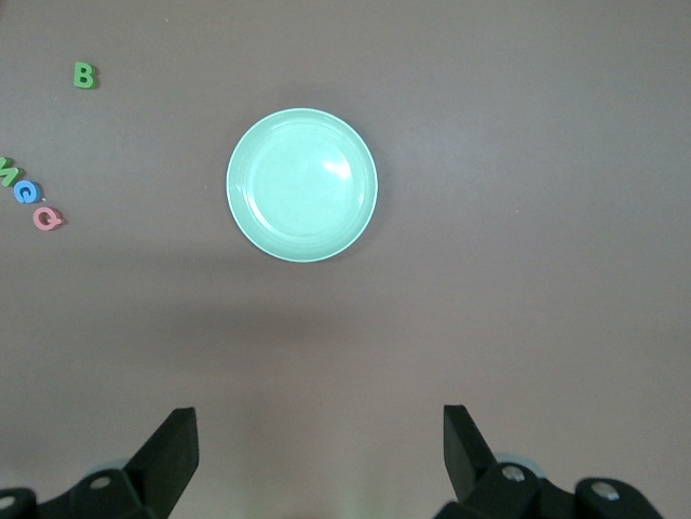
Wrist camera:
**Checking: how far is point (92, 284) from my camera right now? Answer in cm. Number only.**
59.7

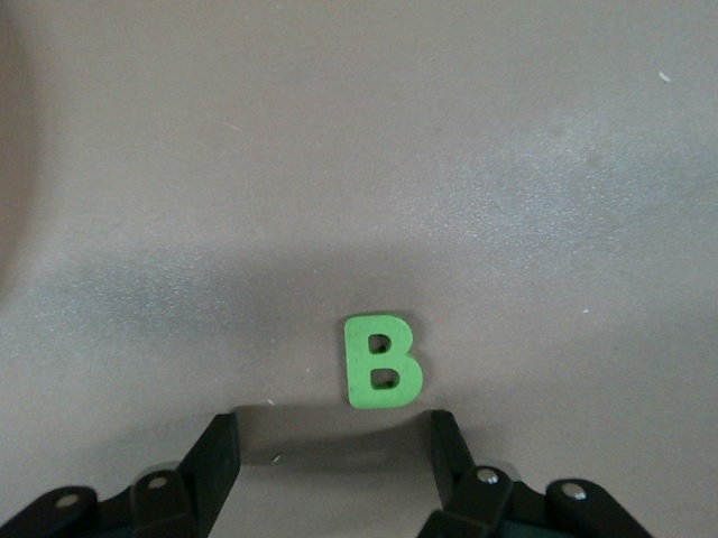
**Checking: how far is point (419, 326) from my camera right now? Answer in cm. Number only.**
14.8

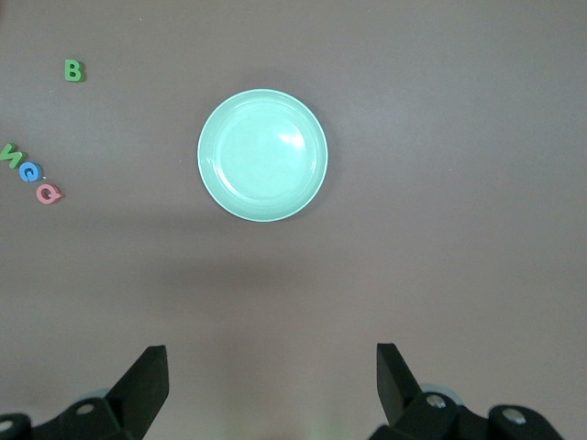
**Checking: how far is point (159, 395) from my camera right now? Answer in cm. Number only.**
13.9

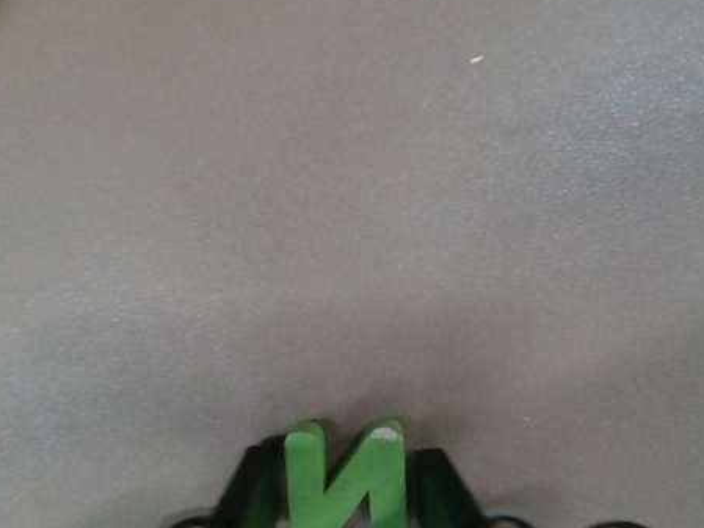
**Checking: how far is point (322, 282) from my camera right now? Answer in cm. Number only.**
15.7

